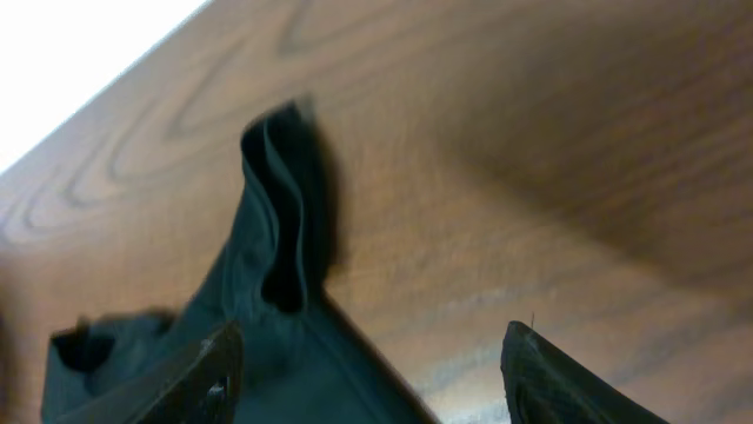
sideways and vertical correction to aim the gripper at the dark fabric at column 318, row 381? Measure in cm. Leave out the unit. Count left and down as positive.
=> (3.1, 10.5)
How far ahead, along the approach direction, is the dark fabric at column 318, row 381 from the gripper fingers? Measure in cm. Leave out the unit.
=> 8.2
